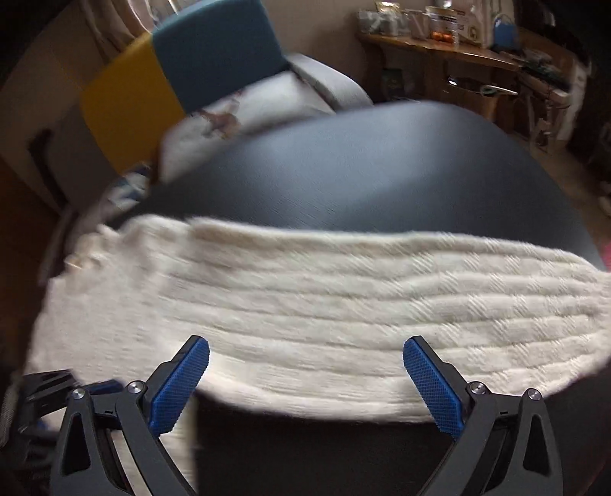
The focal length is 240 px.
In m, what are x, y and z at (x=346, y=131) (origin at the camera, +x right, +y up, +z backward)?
(0.047, 0.155, -0.234)

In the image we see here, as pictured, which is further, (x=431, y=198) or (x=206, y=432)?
(x=431, y=198)

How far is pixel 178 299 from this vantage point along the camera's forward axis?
0.173 m

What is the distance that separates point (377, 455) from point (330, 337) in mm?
80

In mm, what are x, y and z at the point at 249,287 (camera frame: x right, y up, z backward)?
(-39, -15, -160)

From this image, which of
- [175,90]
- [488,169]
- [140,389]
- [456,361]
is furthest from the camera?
[175,90]

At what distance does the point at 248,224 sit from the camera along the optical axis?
20.1 centimetres

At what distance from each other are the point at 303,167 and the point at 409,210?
11.3 cm

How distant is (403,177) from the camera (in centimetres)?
18.0

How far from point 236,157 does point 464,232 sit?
0.268 m

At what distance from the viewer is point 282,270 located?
16.1 cm

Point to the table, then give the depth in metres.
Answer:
(382,172), 0.188 metres

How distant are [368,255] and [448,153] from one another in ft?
0.488

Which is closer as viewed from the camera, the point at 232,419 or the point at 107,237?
the point at 232,419

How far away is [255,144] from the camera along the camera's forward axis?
0.273 m

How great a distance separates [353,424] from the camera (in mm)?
109

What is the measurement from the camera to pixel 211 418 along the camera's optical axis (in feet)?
0.416

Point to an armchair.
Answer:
(214, 50)

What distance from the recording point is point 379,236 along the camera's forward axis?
0.159 metres
